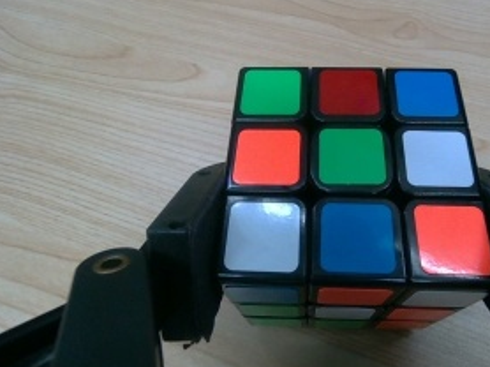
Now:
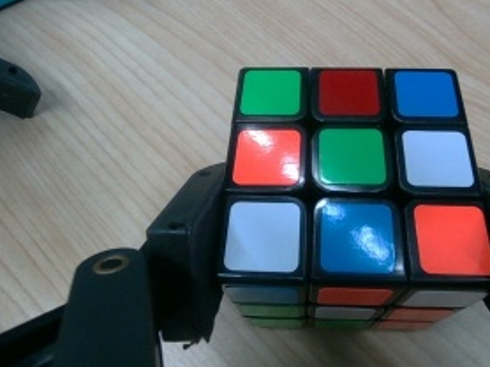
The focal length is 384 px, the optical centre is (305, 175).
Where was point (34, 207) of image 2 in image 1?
out of view
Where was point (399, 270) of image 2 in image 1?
moved
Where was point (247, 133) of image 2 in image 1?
moved
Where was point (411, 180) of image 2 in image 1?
moved
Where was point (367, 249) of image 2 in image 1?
moved
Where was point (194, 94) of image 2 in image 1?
out of view
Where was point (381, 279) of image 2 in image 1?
on the gripper
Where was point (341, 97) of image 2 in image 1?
moved
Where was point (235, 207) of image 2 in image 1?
moved
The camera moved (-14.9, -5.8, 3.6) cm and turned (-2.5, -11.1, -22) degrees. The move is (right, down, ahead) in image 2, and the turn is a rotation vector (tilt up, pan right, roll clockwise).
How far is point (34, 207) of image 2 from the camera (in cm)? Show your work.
Match in image 1: out of view, so can't triangulate
Depth by eye ~ 14.3 cm
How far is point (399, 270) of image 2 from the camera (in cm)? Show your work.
Match in image 1: it moved, so can't triangulate
Depth by eye ~ 6.5 cm
